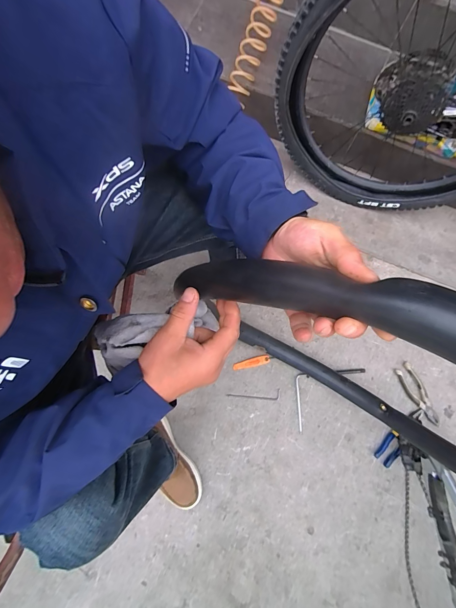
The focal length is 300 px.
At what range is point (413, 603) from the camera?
2.602 ft

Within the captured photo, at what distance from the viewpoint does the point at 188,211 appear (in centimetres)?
45.9

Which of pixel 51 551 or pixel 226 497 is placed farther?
pixel 226 497

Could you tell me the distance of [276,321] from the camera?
936 mm

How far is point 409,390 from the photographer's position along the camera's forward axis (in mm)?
879

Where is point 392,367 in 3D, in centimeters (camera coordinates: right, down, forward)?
(49.5, 19.2, 91.4)

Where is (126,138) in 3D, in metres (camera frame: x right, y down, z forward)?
(-0.088, -0.143, 0.263)

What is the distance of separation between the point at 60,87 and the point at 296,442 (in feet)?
2.986

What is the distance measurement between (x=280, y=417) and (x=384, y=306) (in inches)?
28.72

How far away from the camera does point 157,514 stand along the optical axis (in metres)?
0.826

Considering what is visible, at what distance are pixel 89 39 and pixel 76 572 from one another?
1.100m

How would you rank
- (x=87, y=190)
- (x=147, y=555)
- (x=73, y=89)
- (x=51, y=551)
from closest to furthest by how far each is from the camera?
(x=73, y=89), (x=87, y=190), (x=51, y=551), (x=147, y=555)

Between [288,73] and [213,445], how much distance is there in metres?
0.975

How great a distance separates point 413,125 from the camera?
0.722 meters

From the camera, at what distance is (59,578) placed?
2.620 ft

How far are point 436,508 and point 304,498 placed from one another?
0.312m

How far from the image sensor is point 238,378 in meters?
0.892

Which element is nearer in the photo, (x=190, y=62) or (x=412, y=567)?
(x=190, y=62)

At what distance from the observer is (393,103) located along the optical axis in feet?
2.330

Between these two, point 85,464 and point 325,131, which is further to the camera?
point 325,131

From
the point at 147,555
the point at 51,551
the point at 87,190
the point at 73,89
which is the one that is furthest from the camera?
the point at 147,555

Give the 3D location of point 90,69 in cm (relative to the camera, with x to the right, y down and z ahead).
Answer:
(-9.7, -16.6, 21.4)

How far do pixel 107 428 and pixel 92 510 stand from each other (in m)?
0.137
